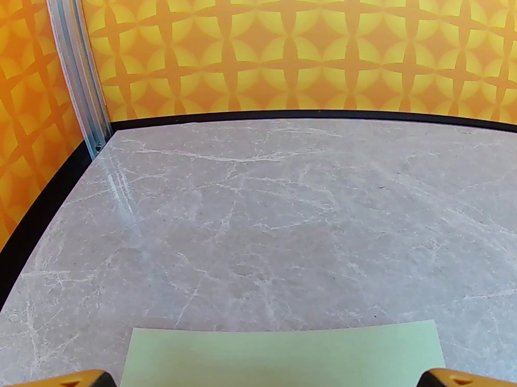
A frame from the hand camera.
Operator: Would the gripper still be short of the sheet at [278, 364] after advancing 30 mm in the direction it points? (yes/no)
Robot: yes
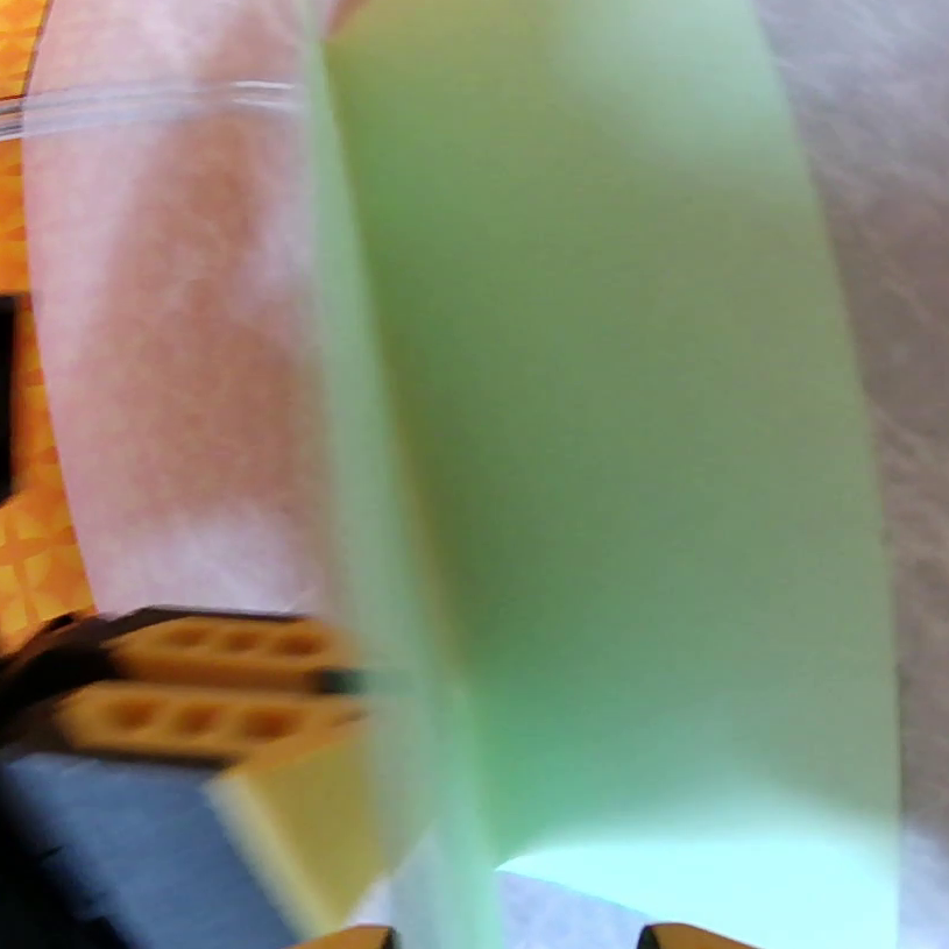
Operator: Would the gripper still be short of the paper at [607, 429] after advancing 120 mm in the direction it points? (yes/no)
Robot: no
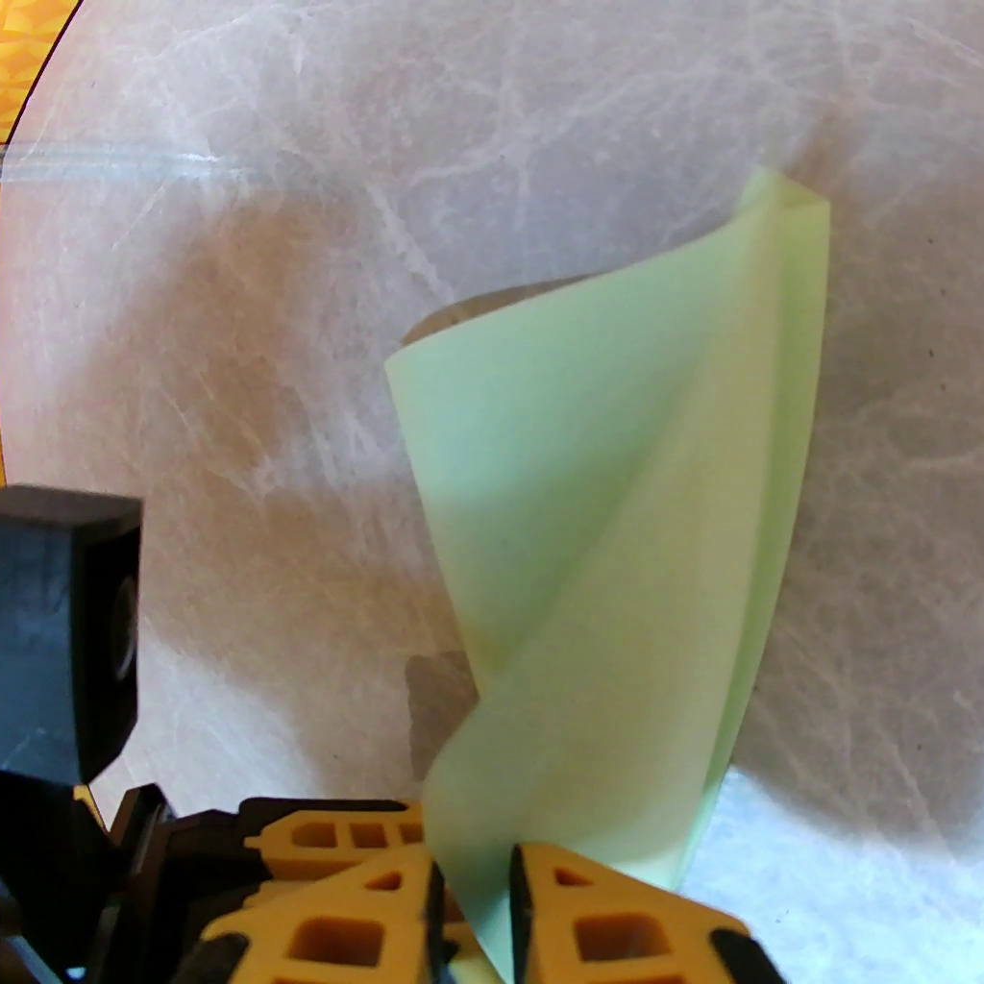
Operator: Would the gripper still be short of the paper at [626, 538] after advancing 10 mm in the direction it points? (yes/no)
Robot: yes
